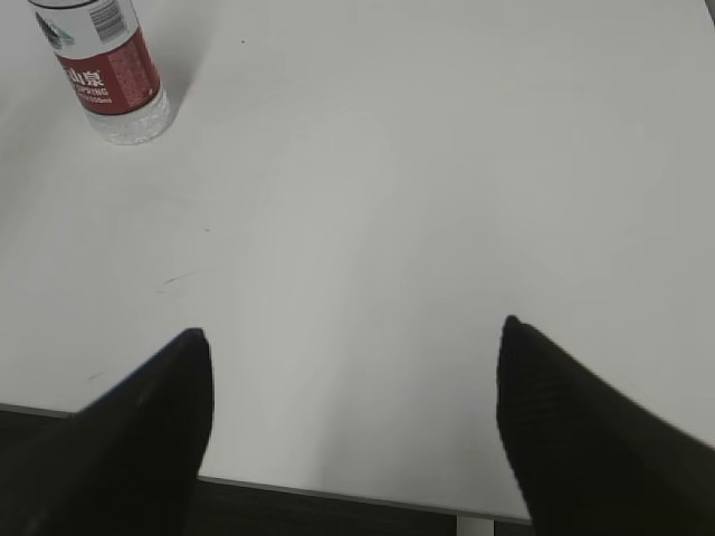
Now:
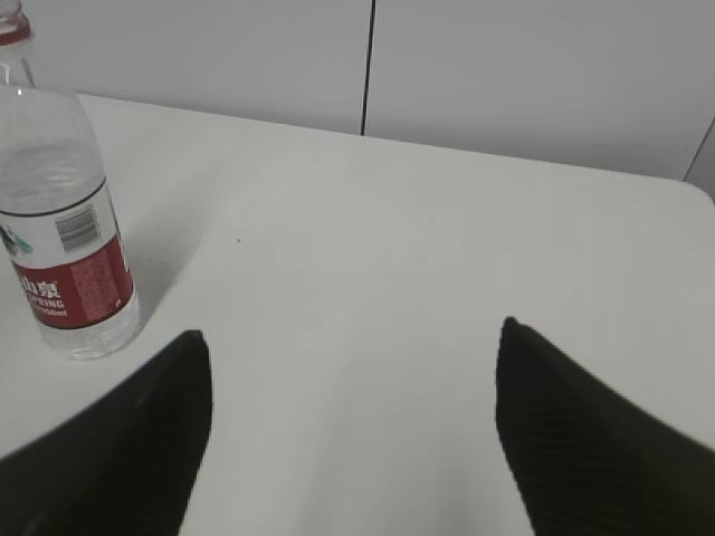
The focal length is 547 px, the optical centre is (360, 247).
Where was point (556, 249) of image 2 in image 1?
[538, 28]
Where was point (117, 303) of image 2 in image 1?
[150, 91]
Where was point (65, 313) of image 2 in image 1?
[109, 100]
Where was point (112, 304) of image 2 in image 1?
[146, 92]
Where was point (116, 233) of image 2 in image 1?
[138, 27]
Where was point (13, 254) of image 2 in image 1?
[58, 46]
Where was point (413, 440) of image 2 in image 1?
[405, 188]
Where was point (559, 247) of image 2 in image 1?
[541, 26]
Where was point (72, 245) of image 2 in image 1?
[106, 34]
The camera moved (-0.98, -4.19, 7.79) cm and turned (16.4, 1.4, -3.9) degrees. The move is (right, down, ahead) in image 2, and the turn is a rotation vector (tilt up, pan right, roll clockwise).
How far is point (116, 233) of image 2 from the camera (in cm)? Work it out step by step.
Match in image 1: (138, 27)
Lens distortion: small
With the camera's turn undone = (138, 27) rotated by (-16.4, -1.4, 3.9) degrees = (148, 179)
Shift in y = 179 - 233 = -54 px
Pixels from centre = 179 - 247 = -68 px
Depth = (focal length · move down - pixels from centre · move ahead) / shift = (547 · (-4.19) - (-68) · 7.79) / (-54) = (-2291.93 - (-529.72)) / (-54) = -1762.21 / (-54) = 32.6 cm
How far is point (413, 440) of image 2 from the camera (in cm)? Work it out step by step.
Match in image 1: (405, 188)
Lens distortion: small
With the camera's turn undone = (405, 188) rotated by (-16.4, -1.4, 3.9) degrees = (390, 349)
Shift in y = 349 - 440 = -91 px
Pixels from centre = 349 - 247 = 102 px
Depth = (focal length · move down - pixels from centre · move ahead) / shift = (547 · (-4.19) - 102 · 7.79) / (-91) = (-2291.93 - 794.58) / (-91) = -3086.51 / (-91) = 33.9 cm
